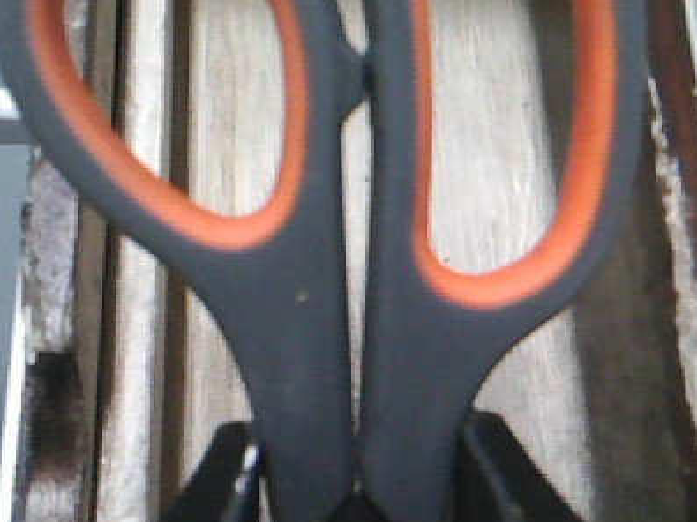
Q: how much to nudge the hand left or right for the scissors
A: 0.2 centimeters to the right
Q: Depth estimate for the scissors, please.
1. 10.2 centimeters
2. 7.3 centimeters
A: 1
